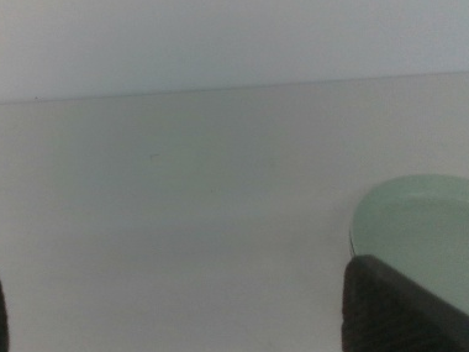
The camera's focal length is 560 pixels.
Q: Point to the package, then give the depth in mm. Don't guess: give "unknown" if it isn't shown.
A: unknown
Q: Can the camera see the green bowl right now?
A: Yes
